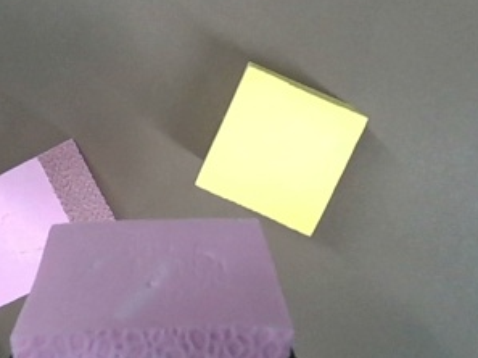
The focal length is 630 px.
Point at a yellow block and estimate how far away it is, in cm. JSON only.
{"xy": [285, 141], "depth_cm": 28.9}
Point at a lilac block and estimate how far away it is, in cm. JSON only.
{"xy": [153, 331], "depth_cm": 12.3}
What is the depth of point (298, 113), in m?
0.287
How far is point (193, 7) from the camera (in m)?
0.344
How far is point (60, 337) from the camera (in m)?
0.123
